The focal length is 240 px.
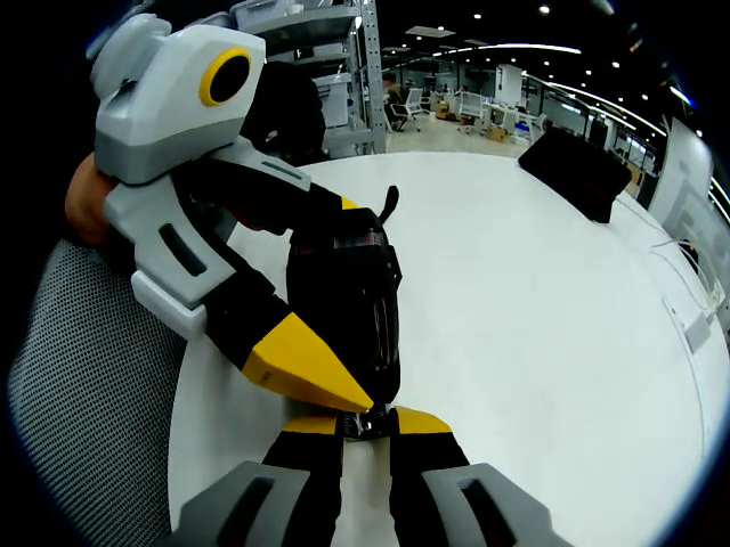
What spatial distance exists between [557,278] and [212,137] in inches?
11.27

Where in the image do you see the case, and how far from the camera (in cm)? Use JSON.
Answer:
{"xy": [348, 290], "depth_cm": 9.4}

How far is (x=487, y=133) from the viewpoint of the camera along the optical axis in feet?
9.353

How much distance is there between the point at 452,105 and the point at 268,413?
4.749 meters

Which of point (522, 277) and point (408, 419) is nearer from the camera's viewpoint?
point (408, 419)

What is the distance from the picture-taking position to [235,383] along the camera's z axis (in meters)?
0.144

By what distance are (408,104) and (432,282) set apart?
4.047 meters

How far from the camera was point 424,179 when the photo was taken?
1.034ft

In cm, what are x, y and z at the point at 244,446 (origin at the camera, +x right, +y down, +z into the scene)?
(-7.7, 9.8, 11.4)

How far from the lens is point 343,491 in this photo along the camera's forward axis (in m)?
0.097

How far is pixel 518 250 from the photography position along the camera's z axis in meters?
0.207

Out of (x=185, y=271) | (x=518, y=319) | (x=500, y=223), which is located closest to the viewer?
(x=185, y=271)

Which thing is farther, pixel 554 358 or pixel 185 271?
pixel 554 358

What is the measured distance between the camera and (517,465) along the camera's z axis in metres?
0.093

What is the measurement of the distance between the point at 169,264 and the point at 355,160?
1.403ft

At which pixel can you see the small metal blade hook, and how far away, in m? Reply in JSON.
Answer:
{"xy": [367, 422], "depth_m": 0.114}

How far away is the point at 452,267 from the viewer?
0.197 meters

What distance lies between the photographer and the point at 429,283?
0.615 ft

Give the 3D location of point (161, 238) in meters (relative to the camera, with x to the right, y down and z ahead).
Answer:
(-0.074, -0.019, 0.063)
